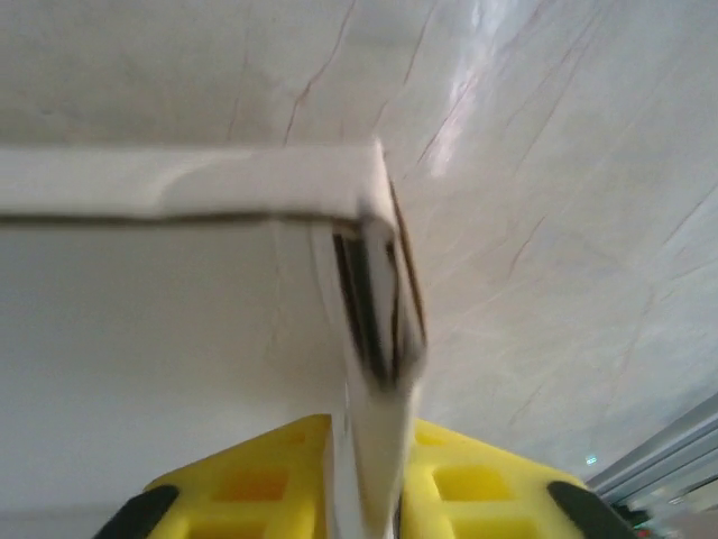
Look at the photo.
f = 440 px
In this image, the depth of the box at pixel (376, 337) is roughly 9cm.
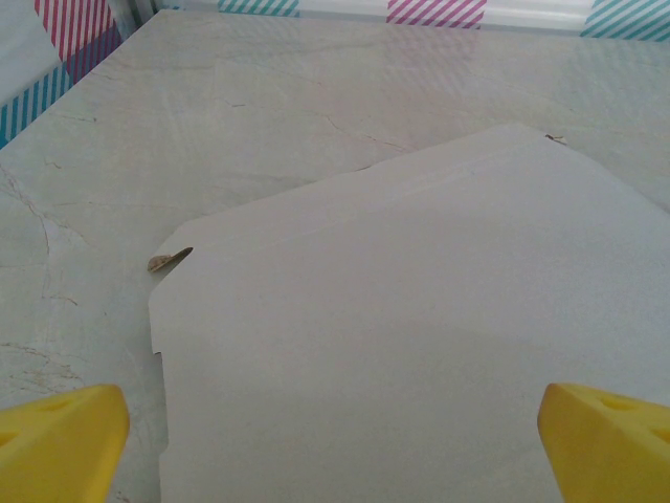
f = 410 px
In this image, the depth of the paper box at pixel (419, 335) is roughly 17cm.
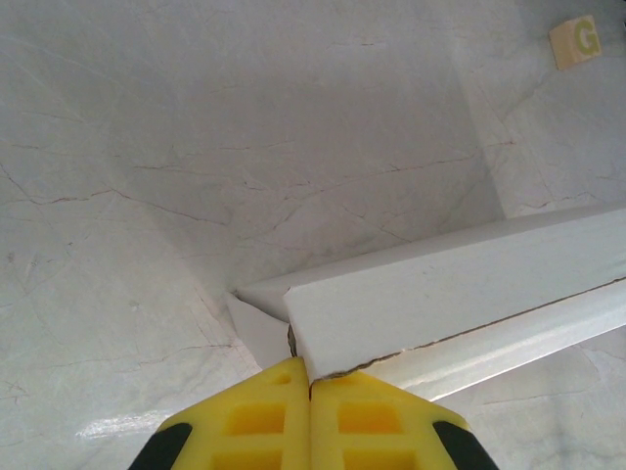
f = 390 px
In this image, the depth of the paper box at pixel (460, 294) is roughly 10cm.
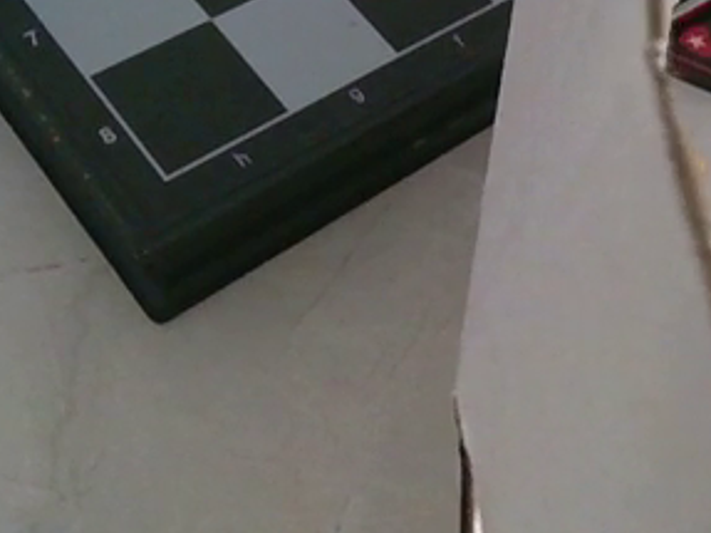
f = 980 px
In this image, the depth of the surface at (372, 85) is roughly 29cm.
